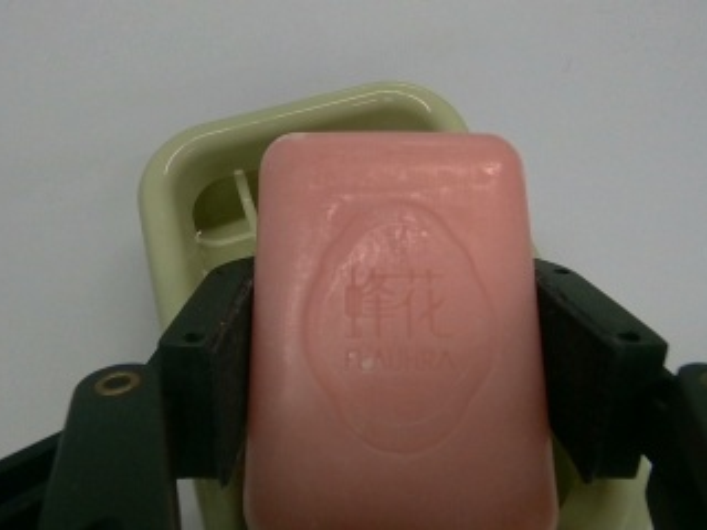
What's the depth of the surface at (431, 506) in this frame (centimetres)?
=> 6.8
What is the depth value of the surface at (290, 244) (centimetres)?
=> 7.8
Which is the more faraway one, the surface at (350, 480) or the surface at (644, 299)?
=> surface at (644, 299)
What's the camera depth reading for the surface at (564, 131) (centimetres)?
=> 16.8
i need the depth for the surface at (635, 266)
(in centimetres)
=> 14.9
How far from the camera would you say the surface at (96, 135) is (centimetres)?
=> 15.8
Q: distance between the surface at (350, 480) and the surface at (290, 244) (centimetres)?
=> 3.7
